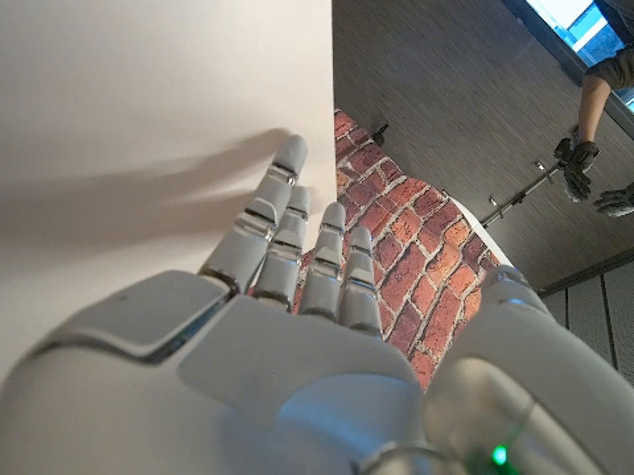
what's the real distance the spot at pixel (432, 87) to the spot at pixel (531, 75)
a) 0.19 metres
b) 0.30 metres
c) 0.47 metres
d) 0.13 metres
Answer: c
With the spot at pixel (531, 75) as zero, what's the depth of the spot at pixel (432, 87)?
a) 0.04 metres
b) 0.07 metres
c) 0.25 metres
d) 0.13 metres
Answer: c
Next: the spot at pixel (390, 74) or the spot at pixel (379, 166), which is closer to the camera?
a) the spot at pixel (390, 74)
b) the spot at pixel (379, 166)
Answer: b
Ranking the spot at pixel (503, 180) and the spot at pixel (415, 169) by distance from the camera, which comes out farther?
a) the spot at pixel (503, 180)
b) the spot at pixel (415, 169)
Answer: b
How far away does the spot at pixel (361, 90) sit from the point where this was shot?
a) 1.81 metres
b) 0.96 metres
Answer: a
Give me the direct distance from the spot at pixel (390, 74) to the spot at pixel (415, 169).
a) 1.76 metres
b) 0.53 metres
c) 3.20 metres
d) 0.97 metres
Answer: b
